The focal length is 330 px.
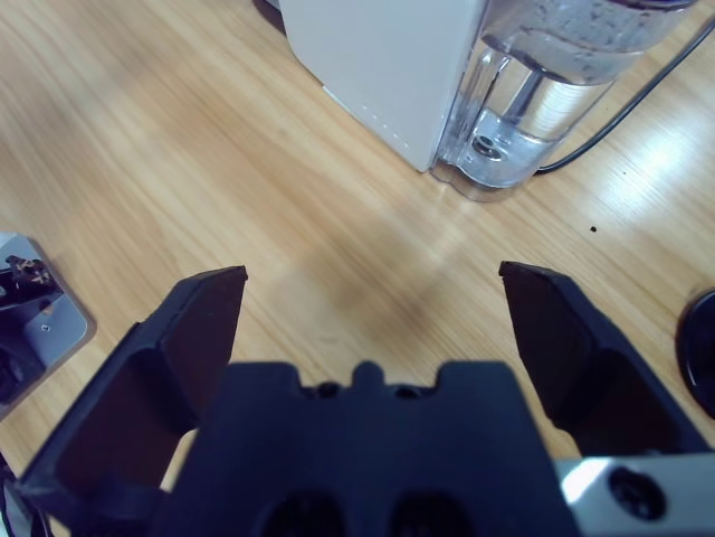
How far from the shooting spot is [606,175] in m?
0.282

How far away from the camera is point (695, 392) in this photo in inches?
9.33

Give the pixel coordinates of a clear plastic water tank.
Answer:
[559,91]

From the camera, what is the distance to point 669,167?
0.284 m

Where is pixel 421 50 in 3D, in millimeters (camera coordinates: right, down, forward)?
(31, -131, 185)

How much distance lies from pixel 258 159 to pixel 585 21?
0.235 meters

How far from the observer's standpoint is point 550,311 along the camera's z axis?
9.1 centimetres

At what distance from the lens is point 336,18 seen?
0.220 metres

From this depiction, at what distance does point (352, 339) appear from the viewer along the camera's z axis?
248 mm

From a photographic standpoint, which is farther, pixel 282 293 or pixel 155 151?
pixel 155 151

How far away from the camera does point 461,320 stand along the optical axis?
0.828 feet

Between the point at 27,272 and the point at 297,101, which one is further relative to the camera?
the point at 297,101

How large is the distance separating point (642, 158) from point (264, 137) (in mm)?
331

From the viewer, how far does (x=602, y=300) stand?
0.257m

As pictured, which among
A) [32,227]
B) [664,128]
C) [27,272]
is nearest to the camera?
[27,272]

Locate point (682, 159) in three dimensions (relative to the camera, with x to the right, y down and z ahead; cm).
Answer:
(28.0, -11.1, 28.7)

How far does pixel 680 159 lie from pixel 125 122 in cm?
49.2

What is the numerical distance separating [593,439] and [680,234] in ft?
0.966
